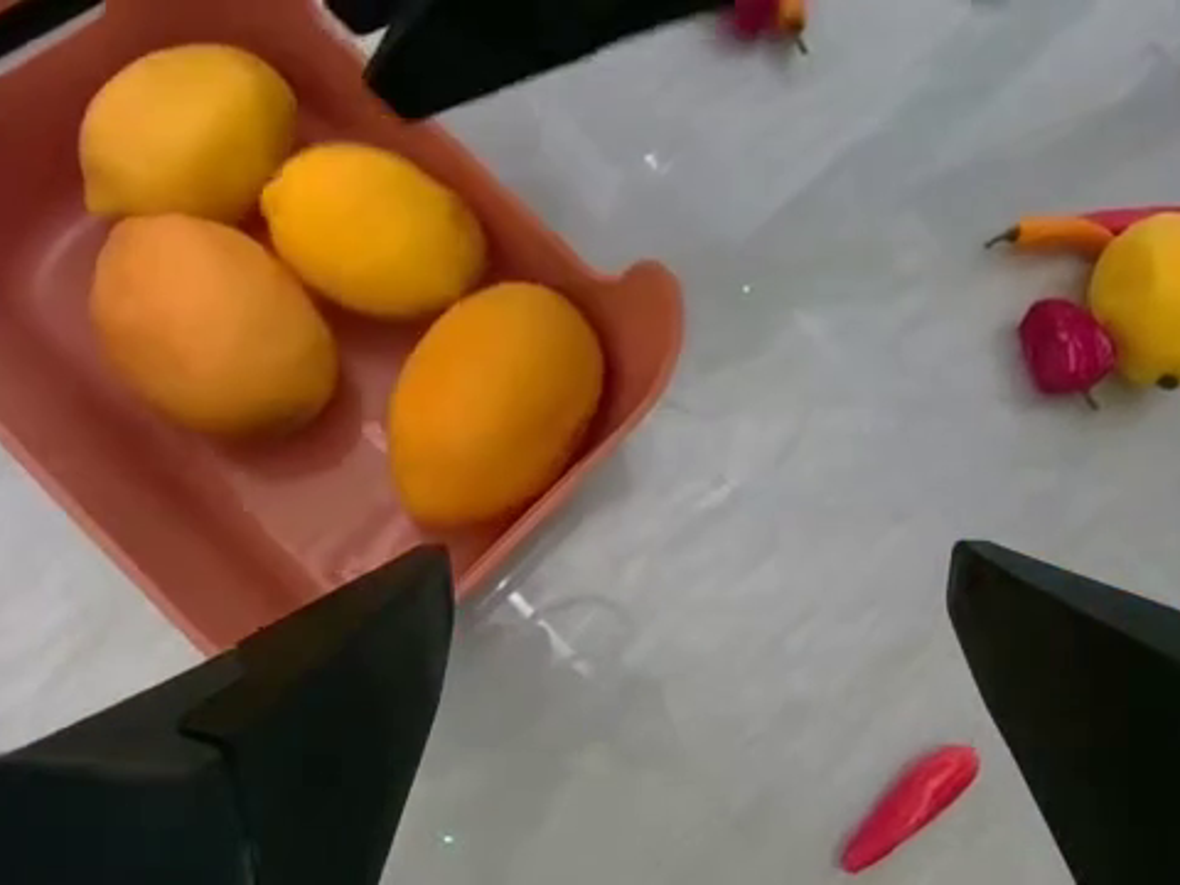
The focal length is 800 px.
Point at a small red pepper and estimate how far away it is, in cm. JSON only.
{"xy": [1068, 345], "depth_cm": 29.3}
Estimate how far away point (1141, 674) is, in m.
0.071
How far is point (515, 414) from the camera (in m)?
0.219
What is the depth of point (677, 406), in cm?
28.3
